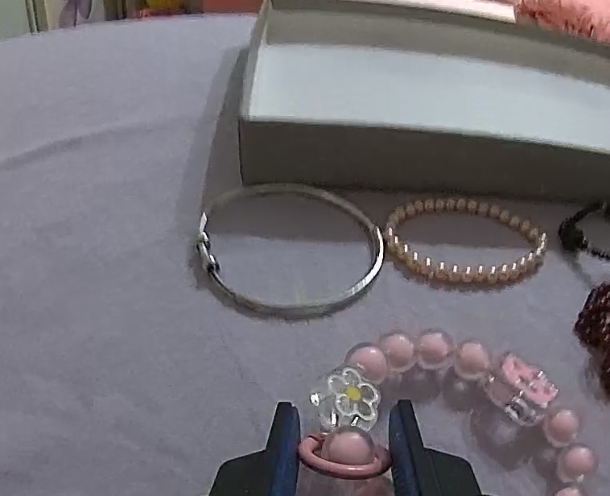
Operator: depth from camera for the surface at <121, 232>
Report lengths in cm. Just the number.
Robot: 19.5
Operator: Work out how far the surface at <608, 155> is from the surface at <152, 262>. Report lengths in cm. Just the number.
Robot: 20.7
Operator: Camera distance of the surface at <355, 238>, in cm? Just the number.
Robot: 19.8
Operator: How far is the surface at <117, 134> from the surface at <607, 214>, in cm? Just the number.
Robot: 26.1
